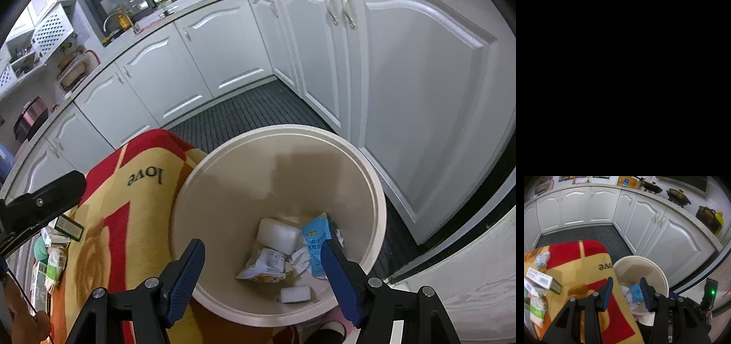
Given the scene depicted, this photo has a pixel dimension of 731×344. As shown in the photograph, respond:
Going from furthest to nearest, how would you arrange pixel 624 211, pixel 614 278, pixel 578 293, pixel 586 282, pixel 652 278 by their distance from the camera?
1. pixel 624 211
2. pixel 652 278
3. pixel 614 278
4. pixel 586 282
5. pixel 578 293

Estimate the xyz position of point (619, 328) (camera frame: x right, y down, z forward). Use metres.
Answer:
(-0.014, 0.147, 0.125)

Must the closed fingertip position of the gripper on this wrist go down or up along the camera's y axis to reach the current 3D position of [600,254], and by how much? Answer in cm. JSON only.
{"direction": "up", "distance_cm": 5.4}

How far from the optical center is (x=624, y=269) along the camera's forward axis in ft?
1.30

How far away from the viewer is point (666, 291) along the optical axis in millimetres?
302

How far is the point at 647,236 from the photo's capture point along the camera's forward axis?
68.8 centimetres

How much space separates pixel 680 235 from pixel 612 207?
1128 millimetres

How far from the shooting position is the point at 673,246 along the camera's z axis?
19.10 inches

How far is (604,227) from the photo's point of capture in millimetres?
1275

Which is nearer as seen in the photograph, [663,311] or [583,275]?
[663,311]

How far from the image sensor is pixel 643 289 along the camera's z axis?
10.1cm

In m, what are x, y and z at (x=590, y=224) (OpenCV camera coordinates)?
(-0.614, -0.623, 1.155)

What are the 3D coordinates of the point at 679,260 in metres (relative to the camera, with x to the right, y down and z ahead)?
(0.365, -0.001, 0.466)

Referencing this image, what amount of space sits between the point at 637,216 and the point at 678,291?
2.543 ft

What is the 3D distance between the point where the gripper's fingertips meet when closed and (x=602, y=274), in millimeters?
92

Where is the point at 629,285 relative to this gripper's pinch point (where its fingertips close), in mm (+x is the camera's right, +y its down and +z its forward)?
(24, 134, 384)

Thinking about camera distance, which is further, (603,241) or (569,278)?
(603,241)

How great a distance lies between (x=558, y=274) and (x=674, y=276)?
0.66m

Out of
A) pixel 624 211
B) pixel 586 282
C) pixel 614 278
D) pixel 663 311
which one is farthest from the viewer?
pixel 624 211

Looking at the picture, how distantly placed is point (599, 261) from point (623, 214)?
977 millimetres

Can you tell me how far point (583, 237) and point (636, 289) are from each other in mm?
1002

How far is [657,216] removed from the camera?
0.53 meters

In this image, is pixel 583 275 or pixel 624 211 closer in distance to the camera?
pixel 583 275

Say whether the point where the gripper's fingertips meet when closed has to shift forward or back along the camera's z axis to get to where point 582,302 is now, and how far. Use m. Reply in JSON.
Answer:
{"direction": "back", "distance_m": 0.063}

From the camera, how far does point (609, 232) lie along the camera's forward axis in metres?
1.20

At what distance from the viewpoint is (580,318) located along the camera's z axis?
0.06 metres

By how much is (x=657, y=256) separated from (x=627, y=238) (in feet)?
1.69
